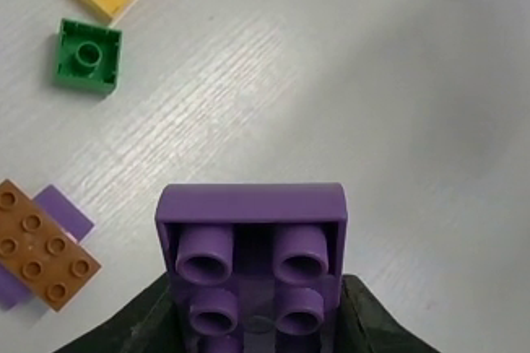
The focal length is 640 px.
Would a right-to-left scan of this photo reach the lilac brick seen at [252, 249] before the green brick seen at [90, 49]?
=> yes
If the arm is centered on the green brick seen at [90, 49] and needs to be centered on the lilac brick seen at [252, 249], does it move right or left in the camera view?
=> right
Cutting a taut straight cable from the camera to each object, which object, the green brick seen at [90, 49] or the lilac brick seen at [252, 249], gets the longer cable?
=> the green brick
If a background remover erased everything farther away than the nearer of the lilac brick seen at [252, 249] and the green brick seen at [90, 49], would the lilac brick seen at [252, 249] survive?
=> yes
